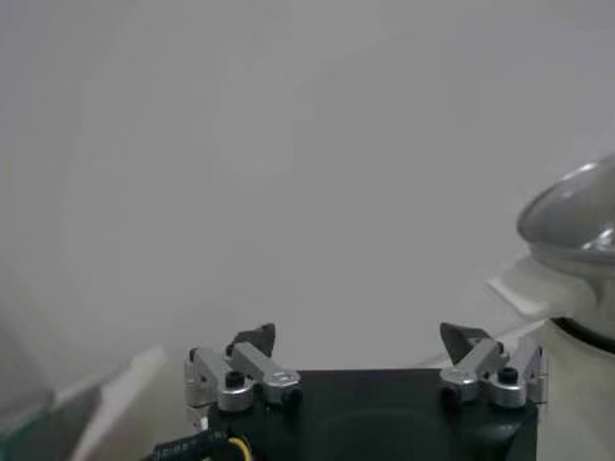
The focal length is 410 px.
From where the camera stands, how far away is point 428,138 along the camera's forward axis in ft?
1.906

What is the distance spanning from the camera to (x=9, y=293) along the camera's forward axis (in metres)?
0.703

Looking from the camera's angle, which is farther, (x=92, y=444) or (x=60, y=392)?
(x=60, y=392)

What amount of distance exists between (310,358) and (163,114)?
435mm

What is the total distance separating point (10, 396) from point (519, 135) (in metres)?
0.923

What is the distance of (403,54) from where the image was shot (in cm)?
56.7

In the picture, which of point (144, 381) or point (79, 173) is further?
point (79, 173)

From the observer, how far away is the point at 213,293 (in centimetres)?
66.1

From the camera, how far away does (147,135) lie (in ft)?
2.081

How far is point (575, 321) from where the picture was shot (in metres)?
0.280

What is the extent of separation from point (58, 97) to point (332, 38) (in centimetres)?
41.8

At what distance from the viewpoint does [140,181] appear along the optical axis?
0.647m

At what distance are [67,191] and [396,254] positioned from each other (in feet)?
1.701

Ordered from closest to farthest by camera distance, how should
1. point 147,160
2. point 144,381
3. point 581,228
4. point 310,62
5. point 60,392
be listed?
1. point 581,228
2. point 144,381
3. point 310,62
4. point 147,160
5. point 60,392

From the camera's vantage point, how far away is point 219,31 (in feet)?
1.955

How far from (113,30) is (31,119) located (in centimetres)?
18.6

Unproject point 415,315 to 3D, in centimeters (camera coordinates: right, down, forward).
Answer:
(16.7, 13.0, 62.6)

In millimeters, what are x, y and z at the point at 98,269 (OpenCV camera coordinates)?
(-332, 63, 678)

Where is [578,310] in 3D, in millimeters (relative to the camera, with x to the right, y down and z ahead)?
(178, 52, 259)

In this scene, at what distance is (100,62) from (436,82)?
487mm

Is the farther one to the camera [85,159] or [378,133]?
[85,159]

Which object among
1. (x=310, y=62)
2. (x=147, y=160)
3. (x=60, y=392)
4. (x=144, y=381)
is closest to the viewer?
(x=144, y=381)

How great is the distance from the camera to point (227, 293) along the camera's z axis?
658 mm
